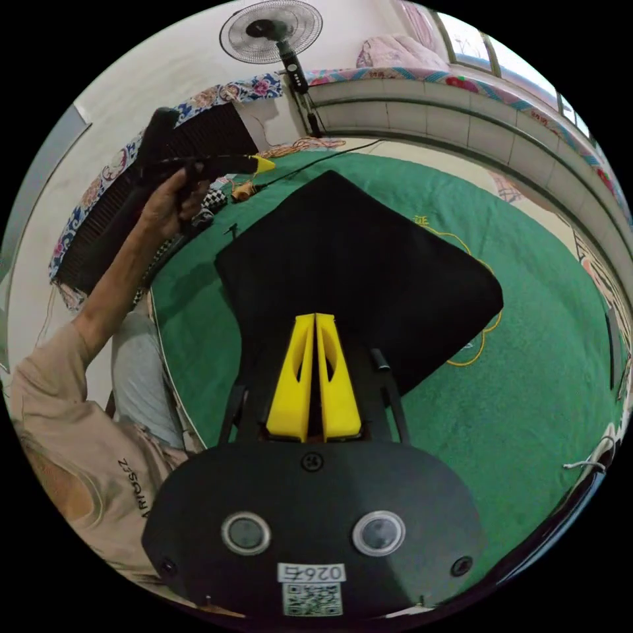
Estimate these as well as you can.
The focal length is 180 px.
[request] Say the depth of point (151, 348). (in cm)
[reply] about 39.9cm
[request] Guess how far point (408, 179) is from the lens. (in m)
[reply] about 0.407m
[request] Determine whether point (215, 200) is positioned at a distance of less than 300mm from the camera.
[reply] no
